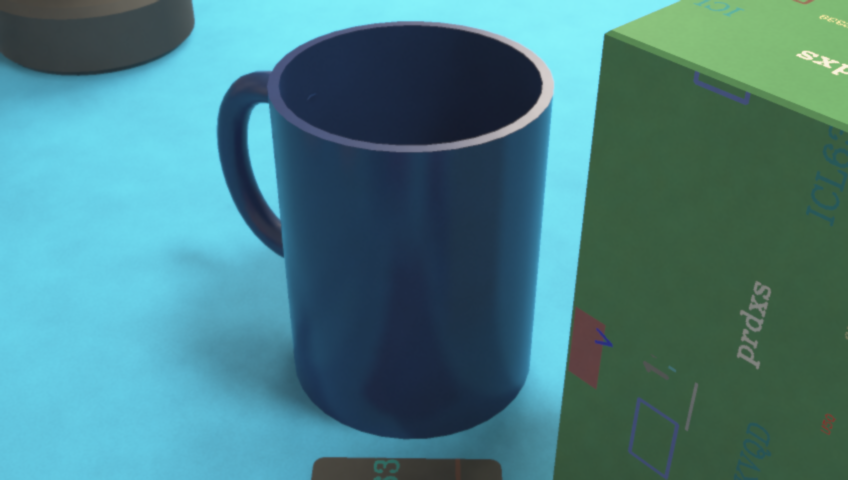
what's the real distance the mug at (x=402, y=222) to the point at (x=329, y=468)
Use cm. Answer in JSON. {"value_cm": 8.1}
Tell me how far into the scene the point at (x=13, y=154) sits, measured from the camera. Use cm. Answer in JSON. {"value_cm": 42.7}
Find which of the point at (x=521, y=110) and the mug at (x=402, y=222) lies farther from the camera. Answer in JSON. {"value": "point at (x=521, y=110)"}
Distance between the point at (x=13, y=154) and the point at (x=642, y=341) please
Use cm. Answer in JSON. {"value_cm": 32.0}
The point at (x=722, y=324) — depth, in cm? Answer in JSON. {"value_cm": 18.4}
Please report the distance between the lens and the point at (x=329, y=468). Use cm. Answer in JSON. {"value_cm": 28.5}
